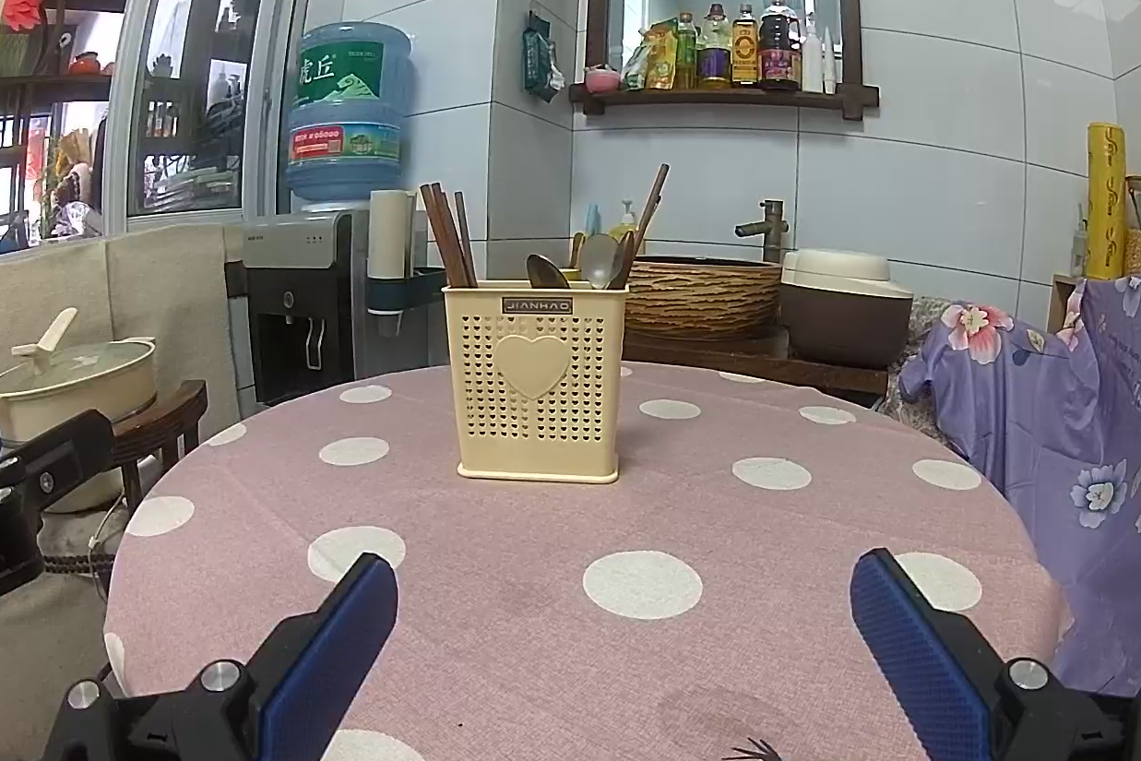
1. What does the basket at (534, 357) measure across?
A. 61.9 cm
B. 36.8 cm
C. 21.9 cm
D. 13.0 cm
D. 13.0 cm
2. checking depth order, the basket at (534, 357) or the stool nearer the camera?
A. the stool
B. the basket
B. the basket
